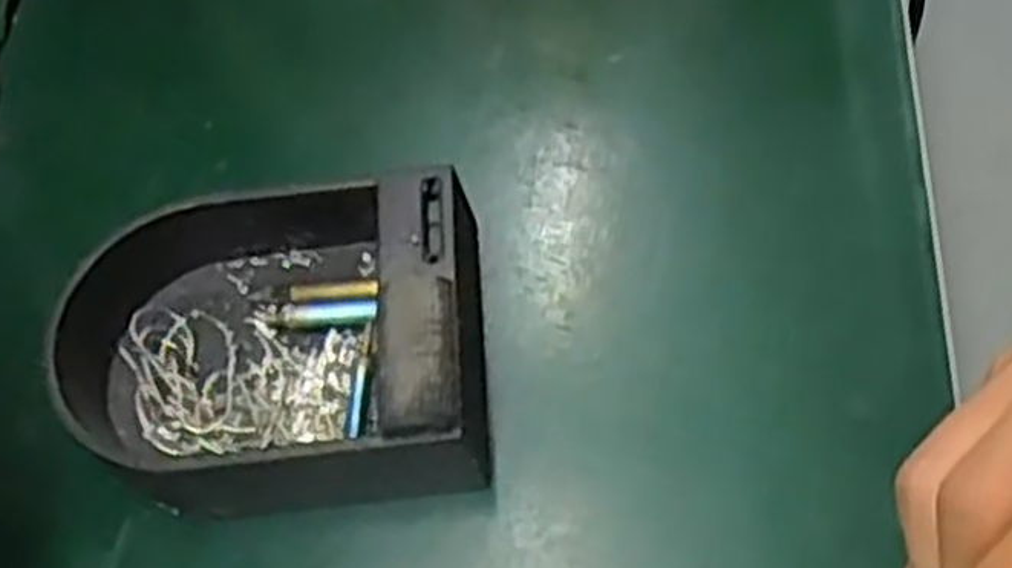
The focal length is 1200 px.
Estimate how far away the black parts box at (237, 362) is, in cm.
29.8
